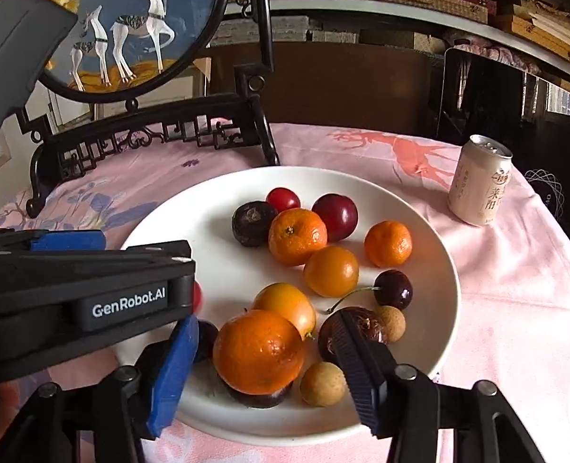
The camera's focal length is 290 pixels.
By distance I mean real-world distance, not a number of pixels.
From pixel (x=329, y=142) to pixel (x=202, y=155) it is 20 centimeters.
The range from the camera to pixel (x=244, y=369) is 12 centimeters.
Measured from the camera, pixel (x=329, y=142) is 45 centimeters away.
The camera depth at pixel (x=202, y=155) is 42 centimeters.
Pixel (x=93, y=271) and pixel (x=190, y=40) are 37 centimeters apart.
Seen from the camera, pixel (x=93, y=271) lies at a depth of 6 centimeters.
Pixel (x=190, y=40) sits 31 centimeters from the camera.
